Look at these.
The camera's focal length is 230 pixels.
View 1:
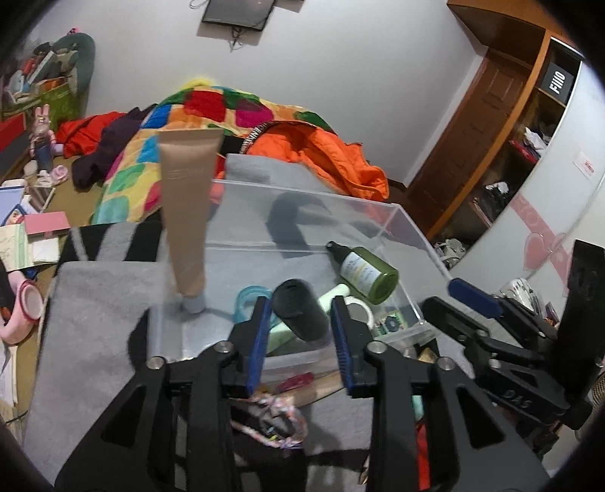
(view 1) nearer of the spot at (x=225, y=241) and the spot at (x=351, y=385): the spot at (x=351, y=385)
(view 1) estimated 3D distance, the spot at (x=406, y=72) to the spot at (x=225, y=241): 2059 millimetres
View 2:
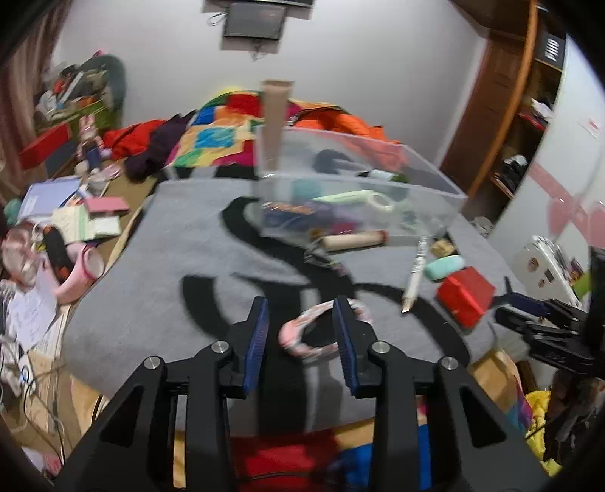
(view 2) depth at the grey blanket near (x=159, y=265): 180 millimetres
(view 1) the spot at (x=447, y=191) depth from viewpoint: 1850 millimetres
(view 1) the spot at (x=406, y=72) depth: 1395 millimetres
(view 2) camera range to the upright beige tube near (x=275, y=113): 214 millimetres
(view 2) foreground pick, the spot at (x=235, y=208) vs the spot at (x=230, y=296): the spot at (x=230, y=296)
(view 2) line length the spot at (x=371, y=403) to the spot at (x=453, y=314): 127 millimetres
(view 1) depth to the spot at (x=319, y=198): 233 millimetres
